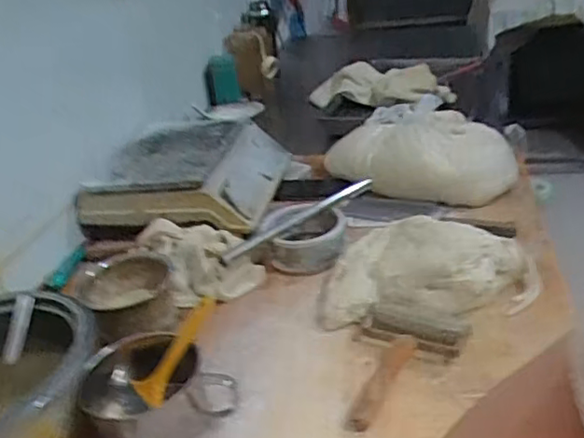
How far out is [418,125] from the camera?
1096 millimetres

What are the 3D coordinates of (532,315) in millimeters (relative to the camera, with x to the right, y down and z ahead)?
(314, 126, 808)

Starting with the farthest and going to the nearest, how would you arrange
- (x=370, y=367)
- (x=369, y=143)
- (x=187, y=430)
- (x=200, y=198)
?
(x=369, y=143), (x=200, y=198), (x=370, y=367), (x=187, y=430)

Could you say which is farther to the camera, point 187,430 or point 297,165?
point 297,165

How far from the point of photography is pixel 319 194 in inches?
44.43

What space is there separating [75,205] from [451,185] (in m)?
0.63

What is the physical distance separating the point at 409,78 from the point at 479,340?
77.5 centimetres

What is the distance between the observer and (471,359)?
0.74 m

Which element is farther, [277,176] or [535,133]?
[535,133]

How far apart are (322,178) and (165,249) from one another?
361mm

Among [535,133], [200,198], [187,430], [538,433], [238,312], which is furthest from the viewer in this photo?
[535,133]

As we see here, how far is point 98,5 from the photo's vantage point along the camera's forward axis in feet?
4.69

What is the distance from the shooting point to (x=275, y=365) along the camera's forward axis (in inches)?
30.59

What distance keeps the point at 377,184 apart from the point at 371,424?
47.7 cm

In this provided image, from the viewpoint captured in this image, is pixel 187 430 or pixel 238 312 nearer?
pixel 187 430

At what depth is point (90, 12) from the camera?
147.3 cm

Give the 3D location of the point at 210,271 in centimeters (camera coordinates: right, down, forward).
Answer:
(-11.9, 7.7, 90.1)

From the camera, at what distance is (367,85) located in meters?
1.51

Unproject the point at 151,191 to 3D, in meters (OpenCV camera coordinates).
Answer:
(-0.225, -0.044, 0.990)

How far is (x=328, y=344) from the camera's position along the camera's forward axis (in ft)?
2.63

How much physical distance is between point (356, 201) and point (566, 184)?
3.578ft

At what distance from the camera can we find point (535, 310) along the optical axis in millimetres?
810

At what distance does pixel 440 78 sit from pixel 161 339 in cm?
102.9
